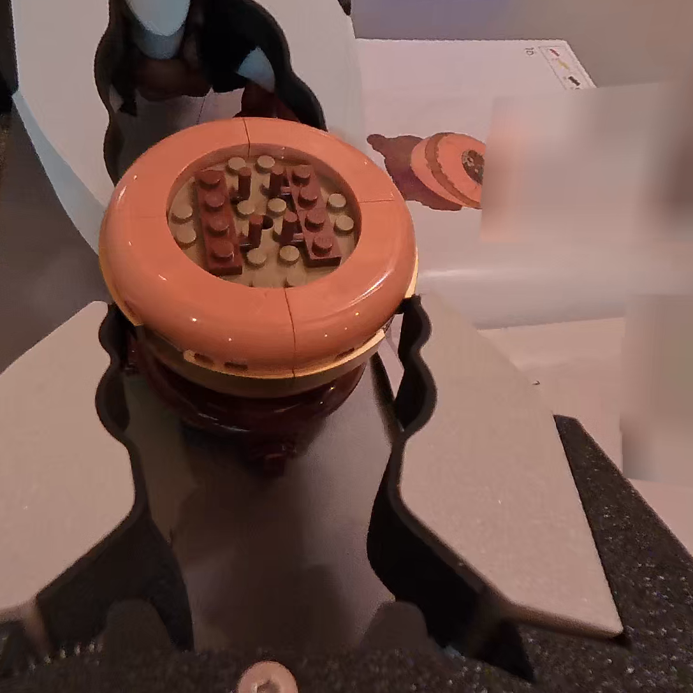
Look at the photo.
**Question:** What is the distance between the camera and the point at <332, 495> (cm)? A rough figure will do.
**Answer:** 17

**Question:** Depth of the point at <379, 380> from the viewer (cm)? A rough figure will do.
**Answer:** 19

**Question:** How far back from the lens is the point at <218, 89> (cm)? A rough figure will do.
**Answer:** 20

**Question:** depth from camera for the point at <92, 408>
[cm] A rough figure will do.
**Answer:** 8

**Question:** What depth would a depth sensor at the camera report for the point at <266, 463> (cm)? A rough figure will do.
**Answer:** 16

